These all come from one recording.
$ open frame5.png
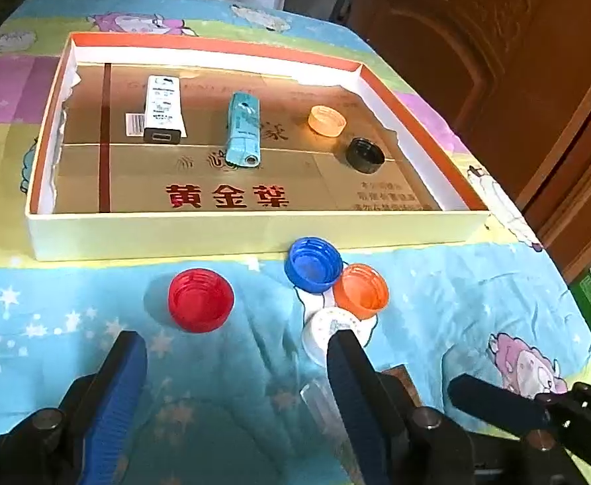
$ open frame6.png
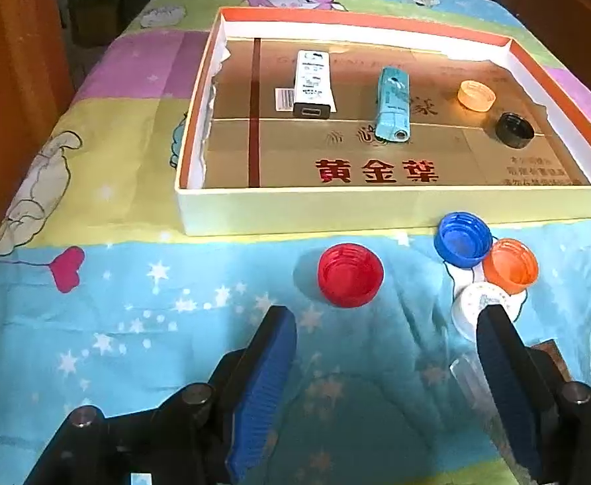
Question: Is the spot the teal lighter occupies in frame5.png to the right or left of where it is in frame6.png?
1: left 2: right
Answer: 1: left

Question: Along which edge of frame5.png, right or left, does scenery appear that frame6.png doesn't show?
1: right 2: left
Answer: 1: right

